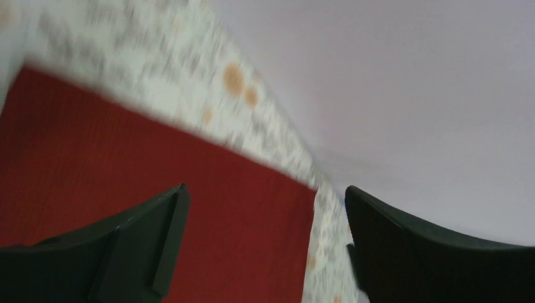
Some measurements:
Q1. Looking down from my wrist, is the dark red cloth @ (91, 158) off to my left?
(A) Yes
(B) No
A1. (A) Yes

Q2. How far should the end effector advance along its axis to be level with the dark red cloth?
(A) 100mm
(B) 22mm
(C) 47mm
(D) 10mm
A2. (C) 47mm

